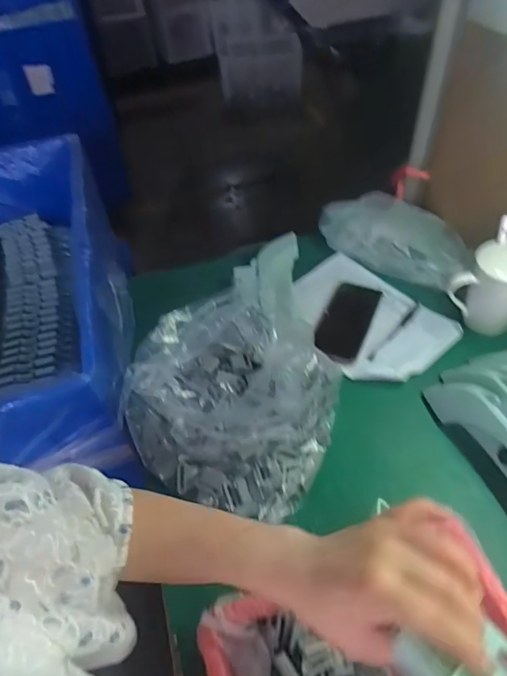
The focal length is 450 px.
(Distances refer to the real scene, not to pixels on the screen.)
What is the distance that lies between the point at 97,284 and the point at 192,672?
0.53 metres

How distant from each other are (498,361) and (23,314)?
828mm

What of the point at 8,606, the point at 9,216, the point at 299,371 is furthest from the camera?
the point at 9,216

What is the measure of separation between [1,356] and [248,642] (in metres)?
0.65

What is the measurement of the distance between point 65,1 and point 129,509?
8.939 ft

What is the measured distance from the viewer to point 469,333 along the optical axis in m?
0.69

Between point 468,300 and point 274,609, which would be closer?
point 274,609

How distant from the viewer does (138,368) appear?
600mm

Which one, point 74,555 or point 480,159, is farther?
point 480,159

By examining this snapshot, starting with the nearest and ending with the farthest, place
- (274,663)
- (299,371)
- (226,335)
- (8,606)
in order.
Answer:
(8,606) → (274,663) → (299,371) → (226,335)

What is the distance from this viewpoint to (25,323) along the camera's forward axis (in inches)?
34.41

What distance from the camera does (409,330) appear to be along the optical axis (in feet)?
2.32

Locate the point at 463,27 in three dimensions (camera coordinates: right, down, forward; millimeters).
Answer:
(286, -422, 613)

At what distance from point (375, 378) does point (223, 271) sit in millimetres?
349

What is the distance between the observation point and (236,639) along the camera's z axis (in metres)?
0.40

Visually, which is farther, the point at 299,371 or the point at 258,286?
the point at 258,286

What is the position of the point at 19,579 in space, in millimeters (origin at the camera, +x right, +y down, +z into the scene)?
(-125, 128, 239)

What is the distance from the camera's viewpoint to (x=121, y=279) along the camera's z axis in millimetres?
772

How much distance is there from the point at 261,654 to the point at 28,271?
33.99 inches

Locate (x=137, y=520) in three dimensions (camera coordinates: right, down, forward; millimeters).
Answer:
(-90, 141, 350)

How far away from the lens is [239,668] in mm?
391

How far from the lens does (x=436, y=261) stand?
73.5cm

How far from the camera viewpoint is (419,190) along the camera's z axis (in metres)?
0.81
